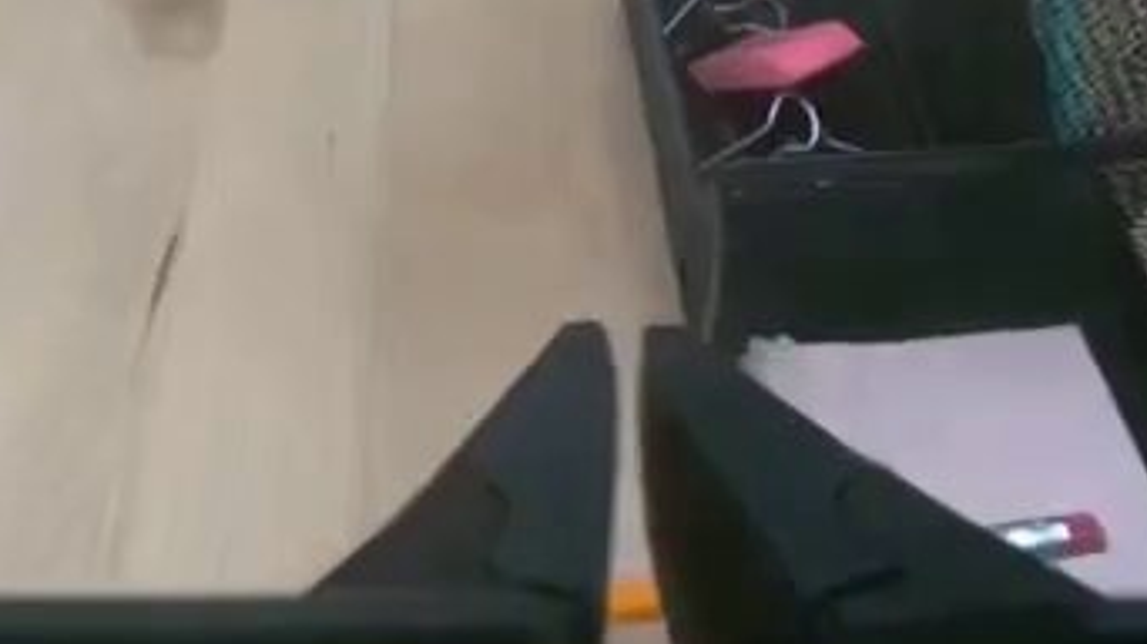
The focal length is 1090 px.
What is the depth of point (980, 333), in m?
0.24
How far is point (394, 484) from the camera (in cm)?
23.2
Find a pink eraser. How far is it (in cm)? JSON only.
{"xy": [776, 62], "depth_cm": 25.5}
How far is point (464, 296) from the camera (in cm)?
26.0
